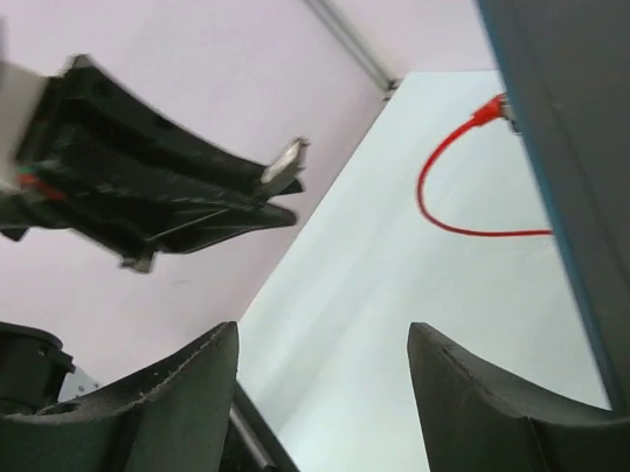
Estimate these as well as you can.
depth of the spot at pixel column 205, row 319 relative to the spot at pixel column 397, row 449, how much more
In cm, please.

Around 41.0 centimeters.

